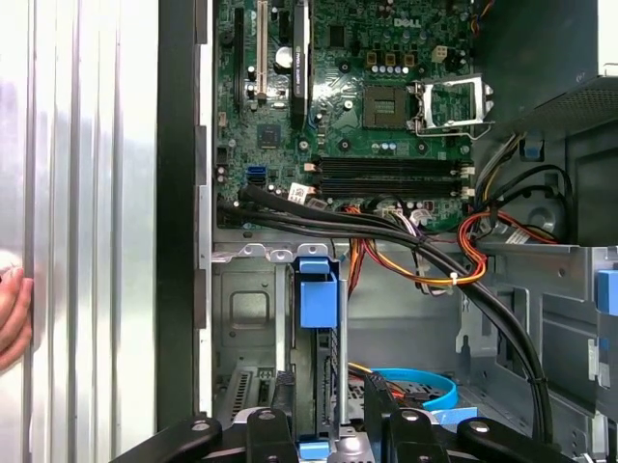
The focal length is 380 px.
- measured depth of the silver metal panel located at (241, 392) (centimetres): 30.7
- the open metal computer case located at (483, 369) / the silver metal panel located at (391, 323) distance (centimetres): 9.2
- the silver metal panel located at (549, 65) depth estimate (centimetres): 27.4
